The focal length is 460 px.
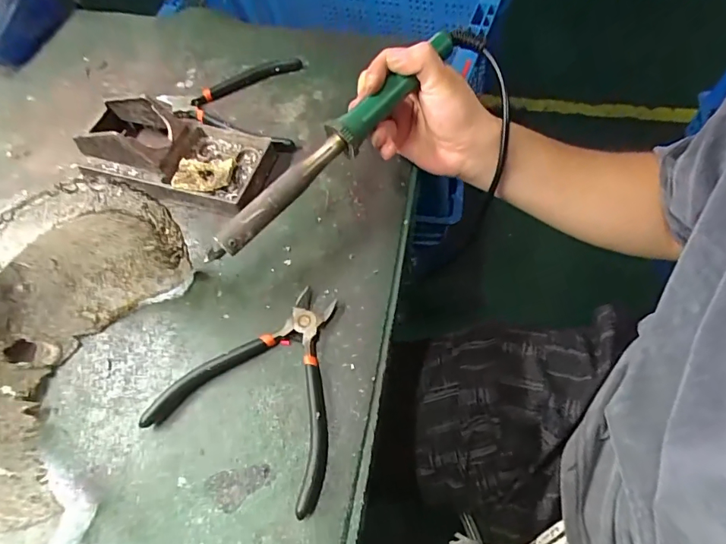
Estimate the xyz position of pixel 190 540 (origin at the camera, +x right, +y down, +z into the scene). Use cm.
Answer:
(-10.8, 16.8, 28.5)

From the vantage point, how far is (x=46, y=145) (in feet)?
1.451

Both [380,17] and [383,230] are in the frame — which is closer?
[383,230]

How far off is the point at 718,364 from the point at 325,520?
10.31 inches

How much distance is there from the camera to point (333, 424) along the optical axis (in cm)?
31.6

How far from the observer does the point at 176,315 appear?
35.4 centimetres

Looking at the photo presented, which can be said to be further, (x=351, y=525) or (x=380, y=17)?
(x=380, y=17)

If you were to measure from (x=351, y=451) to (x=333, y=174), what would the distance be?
9.30 inches

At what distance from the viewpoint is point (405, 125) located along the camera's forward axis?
406mm

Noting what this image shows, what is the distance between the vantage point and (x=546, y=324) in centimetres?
119.3

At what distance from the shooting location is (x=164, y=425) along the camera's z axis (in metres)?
0.318

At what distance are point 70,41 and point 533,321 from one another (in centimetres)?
110.0

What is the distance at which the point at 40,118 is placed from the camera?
0.460m

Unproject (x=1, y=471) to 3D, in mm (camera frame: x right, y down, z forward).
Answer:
(-217, 120, 274)

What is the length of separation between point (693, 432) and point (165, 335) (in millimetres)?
371

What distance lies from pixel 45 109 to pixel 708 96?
122.3cm

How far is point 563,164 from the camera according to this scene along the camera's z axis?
1.348ft

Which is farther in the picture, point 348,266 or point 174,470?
point 348,266

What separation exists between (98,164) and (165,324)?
0.541ft

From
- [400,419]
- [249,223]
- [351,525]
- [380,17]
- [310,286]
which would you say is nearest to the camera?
[351,525]

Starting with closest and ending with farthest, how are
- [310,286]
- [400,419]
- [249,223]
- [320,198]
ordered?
[249,223] < [310,286] < [320,198] < [400,419]

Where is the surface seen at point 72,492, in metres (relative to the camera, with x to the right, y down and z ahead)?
(-0.192, 0.146, 0.302)

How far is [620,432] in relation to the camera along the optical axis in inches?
14.15
